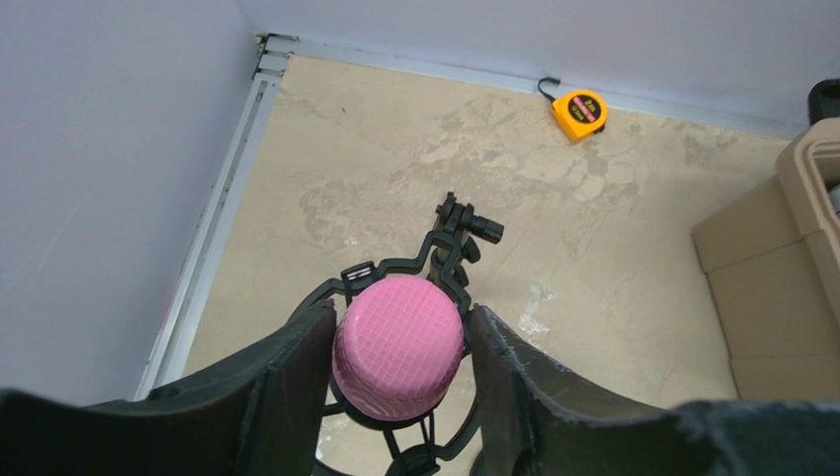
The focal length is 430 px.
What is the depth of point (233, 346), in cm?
44.2
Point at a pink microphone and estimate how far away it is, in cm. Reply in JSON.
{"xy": [397, 347], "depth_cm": 11.8}
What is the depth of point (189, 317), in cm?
45.8
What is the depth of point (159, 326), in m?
0.471
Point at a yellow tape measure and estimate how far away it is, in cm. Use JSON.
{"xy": [578, 109], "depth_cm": 50.5}
